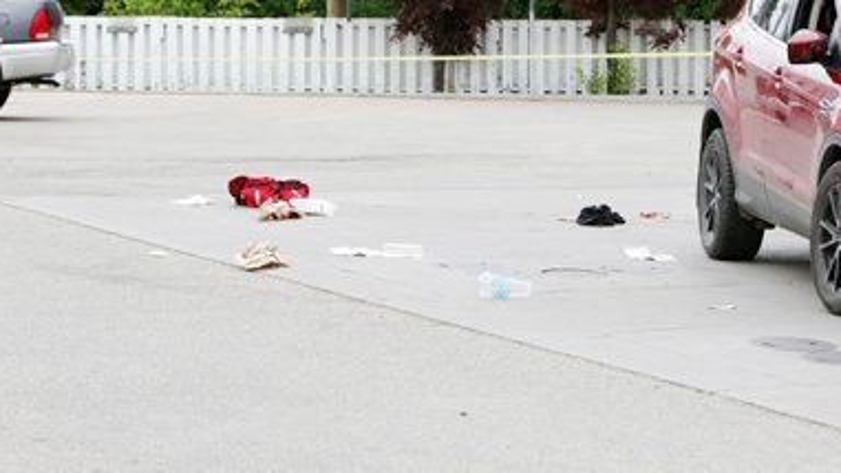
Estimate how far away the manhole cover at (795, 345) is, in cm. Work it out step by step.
Edges: (753, 341), (836, 348)
Physical size ≈ 35.6 cm
Size in the image = √((836 − 753)² + (348 − 341)²) = 83 px
Focal length ≈ 2380 px
Distance from the camera = focal length × physical size ÷ size in the image = 2380 × 35.6 ÷ 83 = 1020.8 cm
